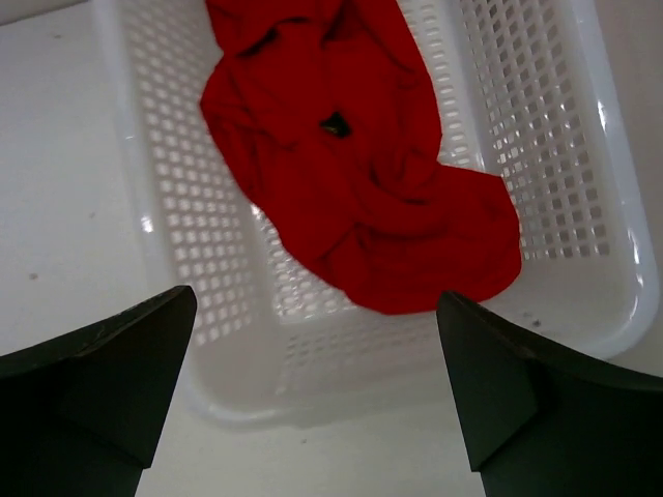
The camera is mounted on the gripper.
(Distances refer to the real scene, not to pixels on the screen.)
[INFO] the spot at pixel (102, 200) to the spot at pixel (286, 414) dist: 24.9 cm
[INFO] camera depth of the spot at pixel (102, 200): 34.7 cm
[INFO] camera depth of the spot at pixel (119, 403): 9.8 cm
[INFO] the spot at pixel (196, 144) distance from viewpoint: 28.4 cm
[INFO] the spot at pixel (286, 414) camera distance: 23.3 cm
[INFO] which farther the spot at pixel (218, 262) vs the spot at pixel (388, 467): The spot at pixel (388, 467)
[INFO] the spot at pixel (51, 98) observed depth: 35.4 cm
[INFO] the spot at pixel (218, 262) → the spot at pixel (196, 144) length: 8.5 cm
